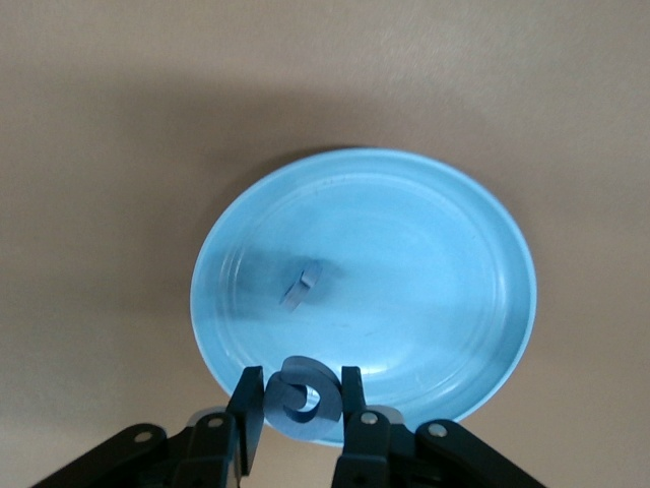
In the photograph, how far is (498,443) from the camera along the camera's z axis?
29.0 cm

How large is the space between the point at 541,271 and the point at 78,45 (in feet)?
0.939

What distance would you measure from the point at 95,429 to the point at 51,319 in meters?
0.095

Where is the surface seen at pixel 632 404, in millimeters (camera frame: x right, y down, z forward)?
(215, 112, 275)

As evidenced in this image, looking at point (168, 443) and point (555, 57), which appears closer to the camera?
point (168, 443)

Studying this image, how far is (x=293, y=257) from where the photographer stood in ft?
0.754

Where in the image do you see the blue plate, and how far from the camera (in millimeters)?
(427, 276), 236 millimeters

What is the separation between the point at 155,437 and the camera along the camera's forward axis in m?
0.108

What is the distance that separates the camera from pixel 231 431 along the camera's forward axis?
0.367ft

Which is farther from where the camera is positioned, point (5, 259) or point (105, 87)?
point (5, 259)

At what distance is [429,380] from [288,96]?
19.6cm

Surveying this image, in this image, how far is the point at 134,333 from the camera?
259 mm

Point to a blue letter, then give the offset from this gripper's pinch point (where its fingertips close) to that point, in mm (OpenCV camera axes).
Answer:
(303,400), offset (2, -3, -18)

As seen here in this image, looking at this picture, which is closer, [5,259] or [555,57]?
[555,57]

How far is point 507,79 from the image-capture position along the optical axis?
0.201 metres

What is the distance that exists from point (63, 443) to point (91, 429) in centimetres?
2.9

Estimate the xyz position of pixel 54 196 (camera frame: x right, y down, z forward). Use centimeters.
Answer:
(-15.8, -2.8, 22.6)

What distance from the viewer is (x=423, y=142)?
0.213m

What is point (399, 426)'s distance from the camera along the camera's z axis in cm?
12.2
